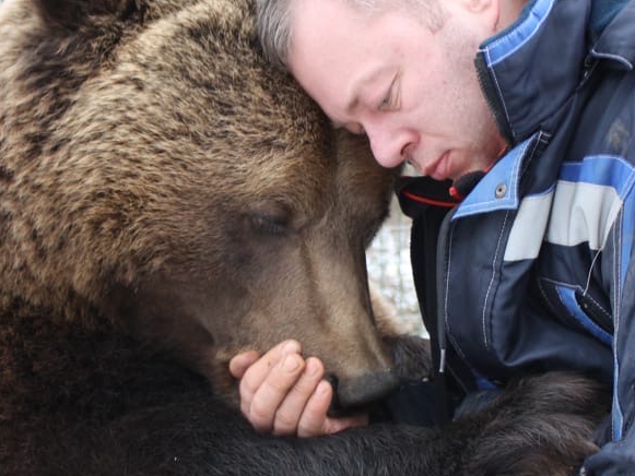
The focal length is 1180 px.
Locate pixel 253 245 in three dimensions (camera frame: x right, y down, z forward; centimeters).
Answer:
(-15, 2, 281)

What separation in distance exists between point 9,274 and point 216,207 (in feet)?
1.71

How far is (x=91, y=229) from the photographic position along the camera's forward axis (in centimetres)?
281

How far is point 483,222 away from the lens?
8.02ft

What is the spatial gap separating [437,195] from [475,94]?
0.46 metres

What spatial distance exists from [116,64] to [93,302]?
0.57 m

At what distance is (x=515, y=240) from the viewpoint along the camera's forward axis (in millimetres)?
2362

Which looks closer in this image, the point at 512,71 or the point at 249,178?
the point at 512,71

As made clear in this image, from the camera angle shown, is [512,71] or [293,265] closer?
[512,71]

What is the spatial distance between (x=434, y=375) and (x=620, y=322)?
0.88 m

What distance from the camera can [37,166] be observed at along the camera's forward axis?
9.16ft

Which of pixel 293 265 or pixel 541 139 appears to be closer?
pixel 541 139

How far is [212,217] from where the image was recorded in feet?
9.15

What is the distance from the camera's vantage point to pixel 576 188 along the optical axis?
2.32 metres

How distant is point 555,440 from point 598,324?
10.2 inches

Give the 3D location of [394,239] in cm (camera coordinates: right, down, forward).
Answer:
(58, 1, 897)

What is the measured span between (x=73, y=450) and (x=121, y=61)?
0.92 meters

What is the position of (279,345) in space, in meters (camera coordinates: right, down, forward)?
(-0.09, 0.25, 2.74)

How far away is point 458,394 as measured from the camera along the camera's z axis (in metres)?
3.10

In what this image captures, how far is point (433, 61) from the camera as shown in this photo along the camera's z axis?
243 cm

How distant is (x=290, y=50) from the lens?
2.61m
